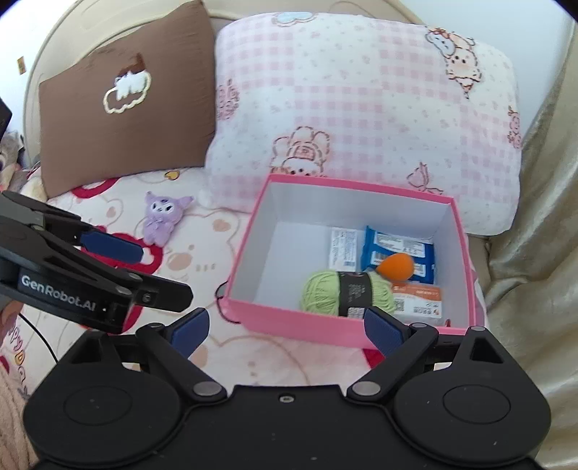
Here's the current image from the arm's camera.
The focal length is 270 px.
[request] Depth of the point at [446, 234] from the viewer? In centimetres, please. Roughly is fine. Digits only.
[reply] 36
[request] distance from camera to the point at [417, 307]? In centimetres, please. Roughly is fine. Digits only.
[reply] 33
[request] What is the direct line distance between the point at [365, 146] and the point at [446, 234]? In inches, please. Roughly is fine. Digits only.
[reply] 8
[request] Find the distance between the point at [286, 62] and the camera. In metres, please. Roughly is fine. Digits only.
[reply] 0.37
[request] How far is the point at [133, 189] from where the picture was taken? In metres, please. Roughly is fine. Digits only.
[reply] 0.55
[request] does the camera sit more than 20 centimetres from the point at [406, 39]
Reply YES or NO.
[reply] YES
